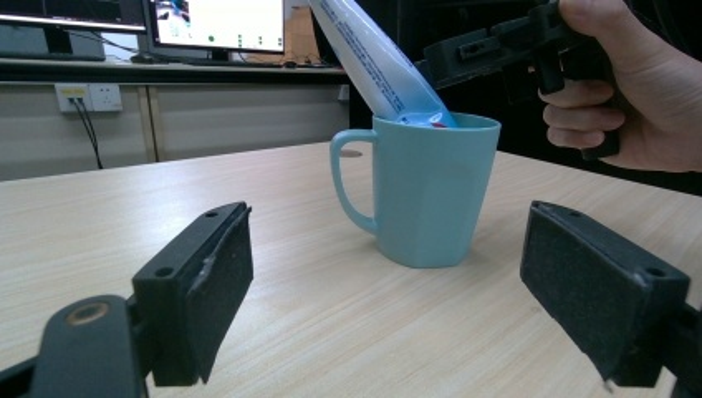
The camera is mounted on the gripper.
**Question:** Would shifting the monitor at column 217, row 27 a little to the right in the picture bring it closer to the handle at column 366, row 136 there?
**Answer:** yes

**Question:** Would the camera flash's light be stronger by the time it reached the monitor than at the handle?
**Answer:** no

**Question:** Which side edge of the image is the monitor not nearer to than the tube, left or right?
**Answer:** right

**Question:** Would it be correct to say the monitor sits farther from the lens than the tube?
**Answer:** yes

